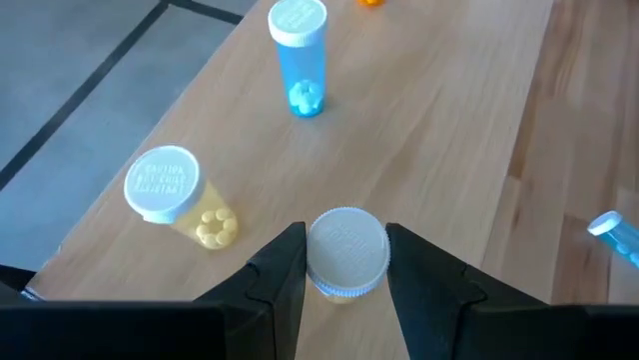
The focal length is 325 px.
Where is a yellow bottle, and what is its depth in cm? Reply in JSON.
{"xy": [177, 196], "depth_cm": 10.9}
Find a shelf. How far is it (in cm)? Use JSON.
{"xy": [430, 120], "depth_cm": 18.9}
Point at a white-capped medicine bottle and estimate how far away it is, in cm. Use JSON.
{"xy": [347, 253], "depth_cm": 9.4}
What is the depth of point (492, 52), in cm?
20.9
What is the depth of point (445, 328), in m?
0.067
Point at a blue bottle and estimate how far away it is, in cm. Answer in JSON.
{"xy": [301, 58], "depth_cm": 15.3}
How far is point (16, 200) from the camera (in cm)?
127.5
